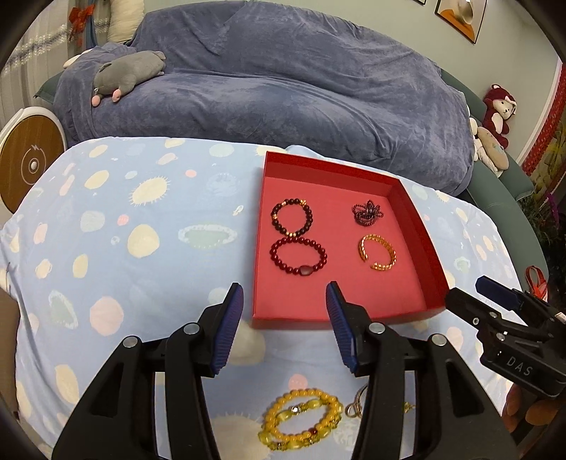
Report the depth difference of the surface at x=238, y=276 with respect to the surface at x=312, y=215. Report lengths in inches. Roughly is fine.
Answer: About -3in.
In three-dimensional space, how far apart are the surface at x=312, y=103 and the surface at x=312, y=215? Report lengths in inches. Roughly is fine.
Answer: About 26in.
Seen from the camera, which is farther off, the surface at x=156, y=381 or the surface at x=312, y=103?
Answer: The surface at x=312, y=103.
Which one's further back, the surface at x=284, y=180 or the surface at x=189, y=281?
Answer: The surface at x=284, y=180.
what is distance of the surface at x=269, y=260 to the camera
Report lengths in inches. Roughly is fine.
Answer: About 10in.
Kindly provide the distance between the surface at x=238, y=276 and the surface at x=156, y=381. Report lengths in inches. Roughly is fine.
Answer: About 6in.
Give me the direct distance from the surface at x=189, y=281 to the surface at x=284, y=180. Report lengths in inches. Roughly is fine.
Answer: About 8in.
